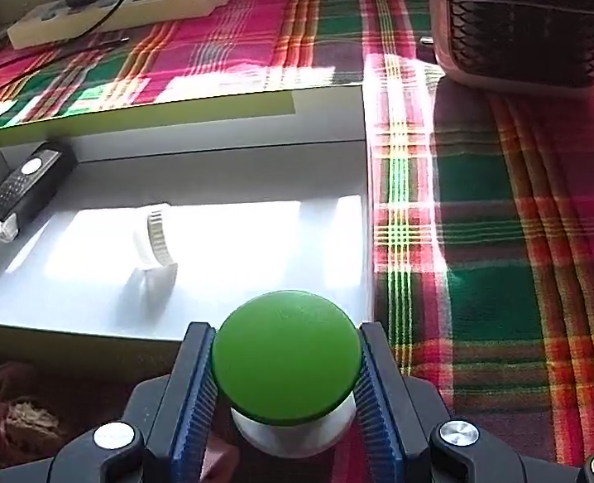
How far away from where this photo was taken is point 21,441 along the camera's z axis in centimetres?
15.2

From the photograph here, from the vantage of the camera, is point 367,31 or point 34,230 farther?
point 367,31

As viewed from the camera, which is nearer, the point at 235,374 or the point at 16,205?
the point at 235,374

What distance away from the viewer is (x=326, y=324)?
114 mm

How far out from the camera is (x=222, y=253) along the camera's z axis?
0.23 m

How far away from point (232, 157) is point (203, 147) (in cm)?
1.9

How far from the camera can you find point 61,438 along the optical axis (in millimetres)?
155

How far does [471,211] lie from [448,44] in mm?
109

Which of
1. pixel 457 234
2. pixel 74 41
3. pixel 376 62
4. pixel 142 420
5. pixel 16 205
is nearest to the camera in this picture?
pixel 142 420

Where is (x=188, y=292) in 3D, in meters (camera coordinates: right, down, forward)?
(-0.047, 0.022, 0.215)

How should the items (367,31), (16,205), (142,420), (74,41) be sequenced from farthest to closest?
(74,41) > (367,31) > (16,205) > (142,420)

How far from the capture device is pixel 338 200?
0.786 ft

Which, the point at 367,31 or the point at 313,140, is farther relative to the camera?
the point at 367,31

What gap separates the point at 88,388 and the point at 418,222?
0.519 ft

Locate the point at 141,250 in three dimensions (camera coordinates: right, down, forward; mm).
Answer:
(-66, 4, 210)

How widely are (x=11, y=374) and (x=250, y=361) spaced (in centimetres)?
13.1

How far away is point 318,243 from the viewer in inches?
8.75

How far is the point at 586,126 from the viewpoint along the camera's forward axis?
0.837 ft

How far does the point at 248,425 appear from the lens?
0.12 m

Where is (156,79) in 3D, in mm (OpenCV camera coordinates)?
(-106, -121, 360)

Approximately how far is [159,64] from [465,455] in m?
0.38

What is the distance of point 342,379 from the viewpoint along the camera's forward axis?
10.6 cm

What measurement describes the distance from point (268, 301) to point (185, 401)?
3.4 cm
